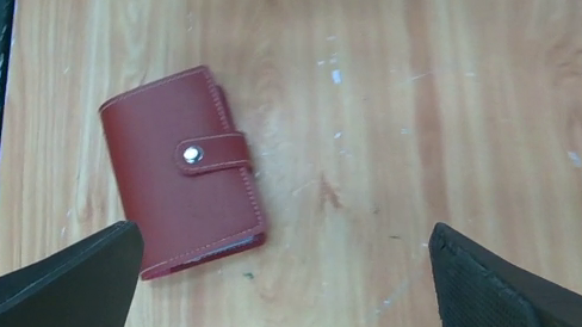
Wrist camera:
Does the end effector need a leftward or rightward shift to align with the card holder at 179,153?
Left.
Along the direction of approach, how far does the card holder at 179,153 lie ahead of the tips?
109 mm.
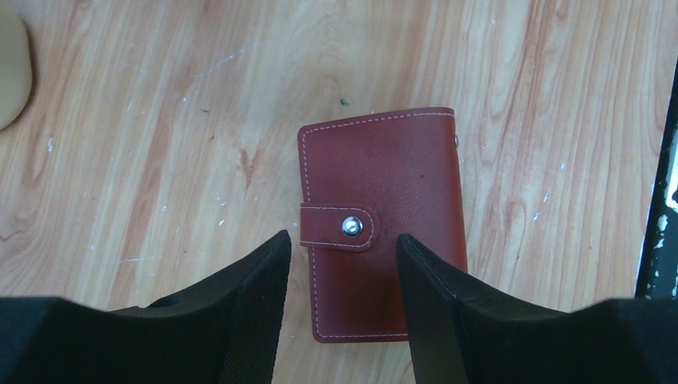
Does the end effector need a leftward or rightward shift to align with the smooth oval dish at 20,50?
Left.
Along the direction of approach, how far does the smooth oval dish at 20,50 lie ahead of the tips?
141 mm.
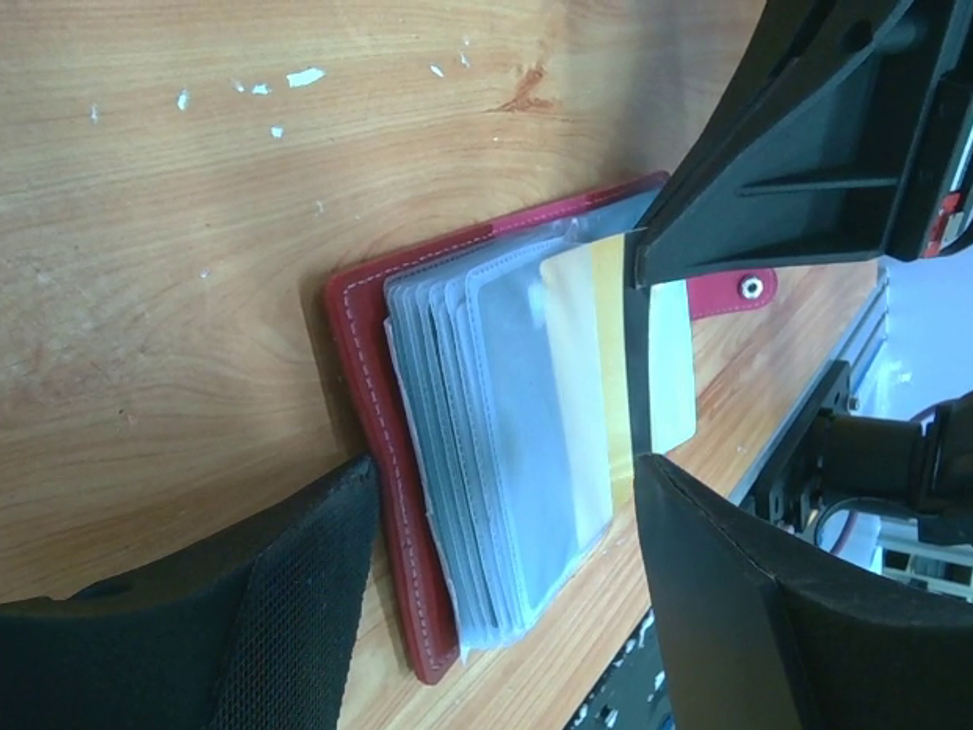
Does the end effector need a leftward or rightward shift to align with the dark red card holder at 356,289?
Left.
Along the direction of approach, how far does the dark red card holder at 356,289 lie ahead of the tips?
19 mm.
